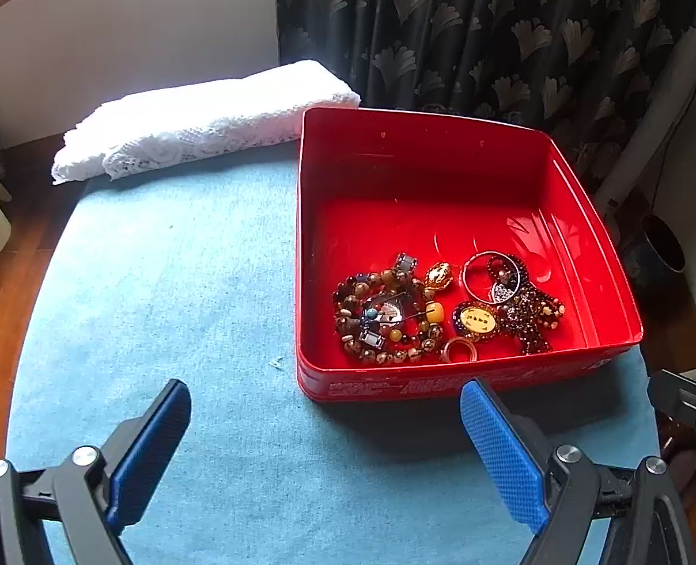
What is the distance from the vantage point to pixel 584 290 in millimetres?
271

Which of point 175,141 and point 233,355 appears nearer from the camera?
point 233,355

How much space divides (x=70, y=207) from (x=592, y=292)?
1394 mm

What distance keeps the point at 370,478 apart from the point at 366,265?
16.0cm

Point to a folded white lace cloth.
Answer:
(204, 121)

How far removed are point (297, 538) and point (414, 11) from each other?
923mm

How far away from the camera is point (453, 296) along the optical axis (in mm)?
272

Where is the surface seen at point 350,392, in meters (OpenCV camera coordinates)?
(0.002, 0.063, 0.197)

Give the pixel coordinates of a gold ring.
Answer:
[458, 349]

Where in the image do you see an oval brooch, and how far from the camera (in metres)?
(476, 322), 0.254 metres

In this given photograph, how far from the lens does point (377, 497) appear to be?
0.192m

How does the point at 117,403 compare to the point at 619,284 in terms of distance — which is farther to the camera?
the point at 619,284

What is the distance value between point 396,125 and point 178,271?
0.750 feet

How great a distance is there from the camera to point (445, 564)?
0.168 m

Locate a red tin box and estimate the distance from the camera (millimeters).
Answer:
(441,167), 341 millimeters

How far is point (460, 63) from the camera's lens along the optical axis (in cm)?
76.5

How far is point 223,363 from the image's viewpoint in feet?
0.748

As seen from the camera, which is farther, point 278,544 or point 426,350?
point 426,350

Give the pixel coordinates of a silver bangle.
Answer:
(490, 273)

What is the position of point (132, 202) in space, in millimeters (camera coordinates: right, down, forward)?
(-212, -79, 296)

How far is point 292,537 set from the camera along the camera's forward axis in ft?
0.570

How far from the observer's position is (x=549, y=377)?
8.69 inches

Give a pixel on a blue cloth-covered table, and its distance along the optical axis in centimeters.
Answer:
(186, 293), 25.3 centimeters
